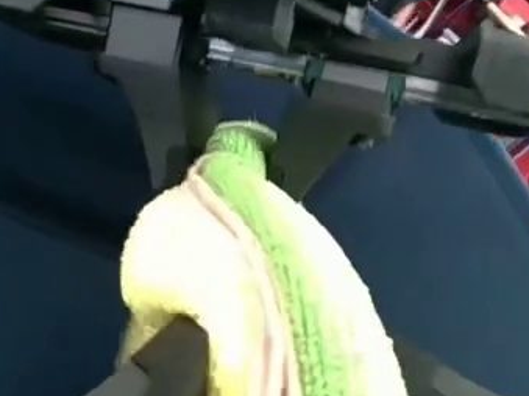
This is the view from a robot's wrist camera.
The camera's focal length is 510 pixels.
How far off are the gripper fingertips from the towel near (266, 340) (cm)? Distance from the claw tips to the towel near (266, 340) is estimated at 3.0 cm.
